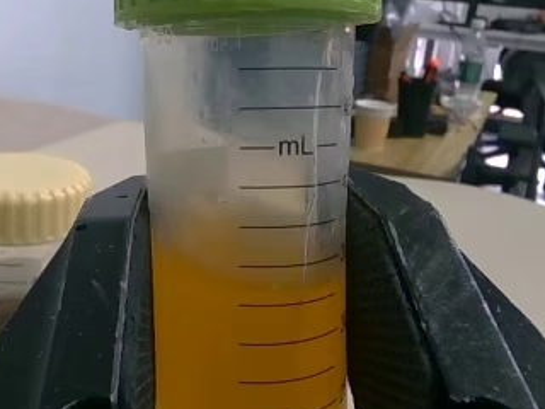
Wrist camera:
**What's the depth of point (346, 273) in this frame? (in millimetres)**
88 mm

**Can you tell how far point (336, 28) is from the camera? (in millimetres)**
78 mm

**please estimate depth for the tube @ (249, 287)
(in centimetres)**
8.1 cm

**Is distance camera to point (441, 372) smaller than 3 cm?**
No

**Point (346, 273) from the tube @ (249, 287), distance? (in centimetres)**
1.4 cm

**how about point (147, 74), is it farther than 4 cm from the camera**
Yes

